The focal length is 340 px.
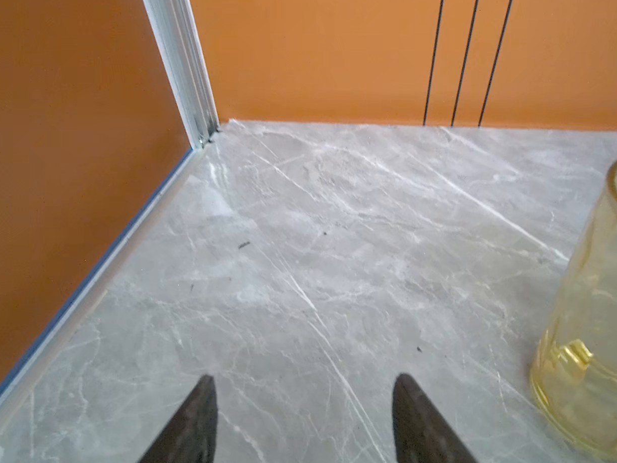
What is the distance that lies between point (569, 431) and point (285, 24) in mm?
459

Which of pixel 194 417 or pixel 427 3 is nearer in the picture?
pixel 194 417

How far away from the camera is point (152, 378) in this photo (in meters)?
0.25

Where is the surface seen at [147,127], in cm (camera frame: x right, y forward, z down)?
(-21.1, 43.3, -12.8)

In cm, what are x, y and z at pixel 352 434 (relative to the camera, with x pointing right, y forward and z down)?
(2.6, 21.4, 11.3)

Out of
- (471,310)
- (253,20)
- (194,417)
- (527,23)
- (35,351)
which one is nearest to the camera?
(194,417)

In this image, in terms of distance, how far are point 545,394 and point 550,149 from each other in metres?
0.29

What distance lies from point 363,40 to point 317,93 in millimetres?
93

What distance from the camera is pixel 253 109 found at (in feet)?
1.70

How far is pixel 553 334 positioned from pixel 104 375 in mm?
288

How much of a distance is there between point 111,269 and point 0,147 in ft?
0.43

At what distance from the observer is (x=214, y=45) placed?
0.46m

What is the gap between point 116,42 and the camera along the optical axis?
36.4cm

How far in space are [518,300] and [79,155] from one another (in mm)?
418

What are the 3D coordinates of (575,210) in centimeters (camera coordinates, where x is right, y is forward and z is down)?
(25.4, 32.3, -2.0)

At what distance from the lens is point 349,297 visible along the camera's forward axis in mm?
279

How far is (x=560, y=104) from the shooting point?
42.5 centimetres

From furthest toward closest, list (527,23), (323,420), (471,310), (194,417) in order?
(527,23) > (471,310) > (323,420) > (194,417)

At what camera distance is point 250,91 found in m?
0.50

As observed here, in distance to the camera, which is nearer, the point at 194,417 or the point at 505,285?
the point at 194,417

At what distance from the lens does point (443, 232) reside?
1.042ft

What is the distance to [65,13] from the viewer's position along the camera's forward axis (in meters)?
0.30
